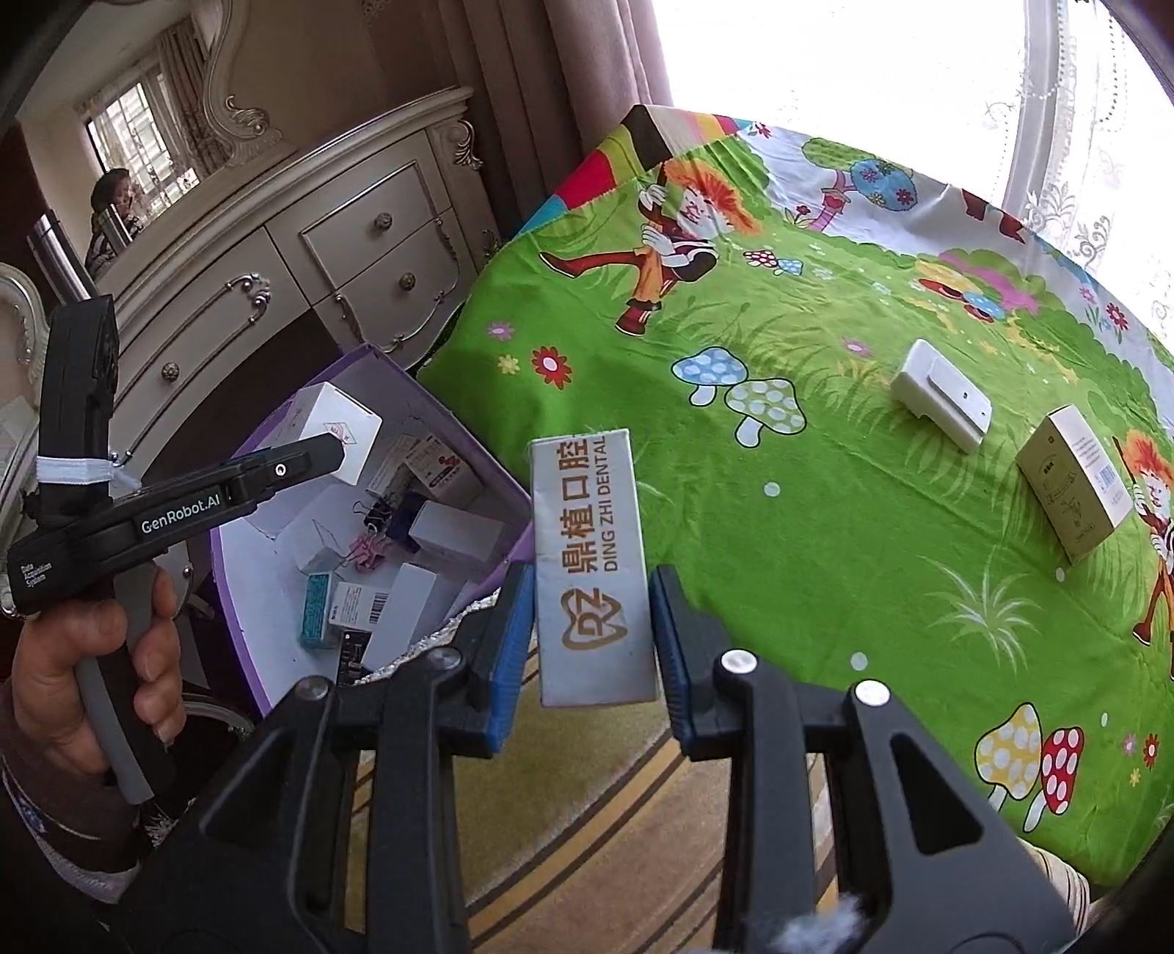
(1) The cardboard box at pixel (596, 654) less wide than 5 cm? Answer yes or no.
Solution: Yes
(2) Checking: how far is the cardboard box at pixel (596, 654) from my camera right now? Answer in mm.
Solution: 104 mm
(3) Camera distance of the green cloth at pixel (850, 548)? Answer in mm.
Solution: 220 mm
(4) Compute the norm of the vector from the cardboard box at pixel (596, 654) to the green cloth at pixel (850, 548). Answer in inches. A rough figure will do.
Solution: 7 in
